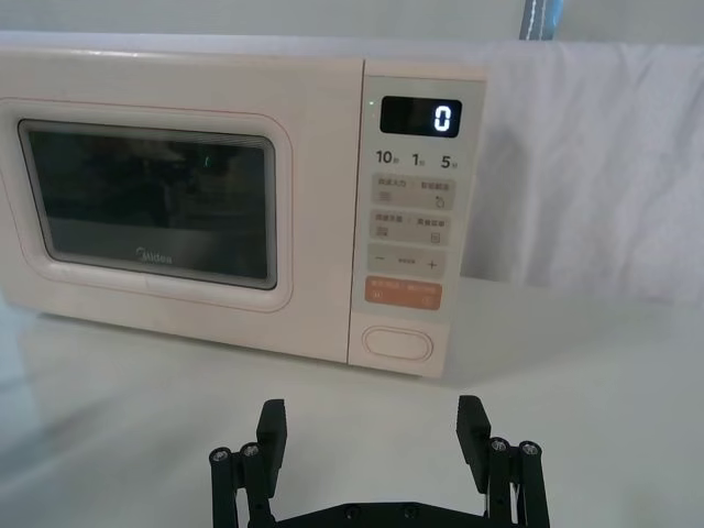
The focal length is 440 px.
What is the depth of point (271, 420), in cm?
16.0
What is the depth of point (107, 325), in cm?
42.5
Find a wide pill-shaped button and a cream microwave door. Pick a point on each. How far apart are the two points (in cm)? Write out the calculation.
Wide pill-shaped button: pixel (398, 342), depth ≈ 35.4 cm
Cream microwave door: pixel (150, 204), depth ≈ 35.8 cm
Gap across the image ≈ 23.5 cm
Depth gap = 35.8 − 35.4 = 0.4 cm
Total distance = √(gap across the image² + depth gap²) = √(23.5² + 0.4²) = 23.5 cm
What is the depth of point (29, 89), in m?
0.33
